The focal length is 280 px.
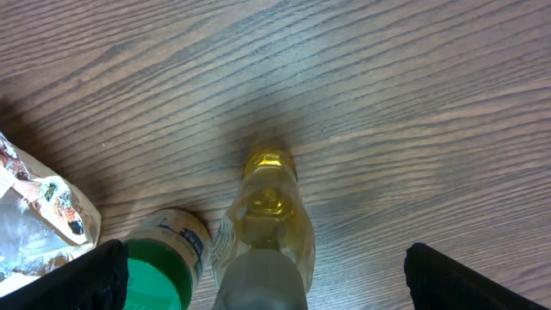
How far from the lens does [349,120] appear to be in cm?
23.1

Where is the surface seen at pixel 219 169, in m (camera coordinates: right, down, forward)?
(-0.046, 0.013, 0.239)

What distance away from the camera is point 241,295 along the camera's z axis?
0.262ft

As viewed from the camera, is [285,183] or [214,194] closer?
[285,183]

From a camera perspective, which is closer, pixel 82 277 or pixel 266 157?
pixel 82 277

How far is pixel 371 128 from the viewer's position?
23.2 centimetres

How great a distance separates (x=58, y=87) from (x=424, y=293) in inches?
11.19

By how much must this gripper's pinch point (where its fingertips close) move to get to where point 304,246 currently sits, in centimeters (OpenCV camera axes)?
(1.3, 0.2, 1.6)

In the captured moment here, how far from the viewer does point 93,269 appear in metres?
0.076

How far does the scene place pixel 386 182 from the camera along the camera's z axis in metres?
0.239

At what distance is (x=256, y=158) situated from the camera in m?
0.206

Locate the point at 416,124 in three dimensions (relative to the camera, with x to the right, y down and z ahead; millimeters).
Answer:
(119, -24, 231)

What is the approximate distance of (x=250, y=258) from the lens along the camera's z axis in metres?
0.092

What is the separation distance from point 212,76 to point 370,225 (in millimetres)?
186

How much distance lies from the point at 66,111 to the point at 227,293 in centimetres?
23.2

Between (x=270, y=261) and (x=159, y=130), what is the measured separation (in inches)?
7.09

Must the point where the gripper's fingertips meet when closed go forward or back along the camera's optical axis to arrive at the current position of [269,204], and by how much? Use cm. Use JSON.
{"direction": "forward", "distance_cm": 2.5}

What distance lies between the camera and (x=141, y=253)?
0.556 feet

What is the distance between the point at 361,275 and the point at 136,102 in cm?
24.8

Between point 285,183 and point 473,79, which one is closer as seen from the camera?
point 285,183

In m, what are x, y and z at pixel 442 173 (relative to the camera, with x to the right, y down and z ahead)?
(0.146, 0.017, 0.237)

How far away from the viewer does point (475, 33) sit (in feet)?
0.719

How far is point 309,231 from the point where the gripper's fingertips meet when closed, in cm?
3.0

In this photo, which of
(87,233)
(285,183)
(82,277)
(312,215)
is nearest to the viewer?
(82,277)

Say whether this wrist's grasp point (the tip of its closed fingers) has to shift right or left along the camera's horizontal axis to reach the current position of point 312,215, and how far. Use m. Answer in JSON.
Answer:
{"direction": "right", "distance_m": 0.035}

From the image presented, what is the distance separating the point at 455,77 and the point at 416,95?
0.113 ft

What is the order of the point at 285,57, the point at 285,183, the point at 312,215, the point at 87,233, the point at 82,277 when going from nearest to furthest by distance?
1. the point at 82,277
2. the point at 285,183
3. the point at 87,233
4. the point at 285,57
5. the point at 312,215
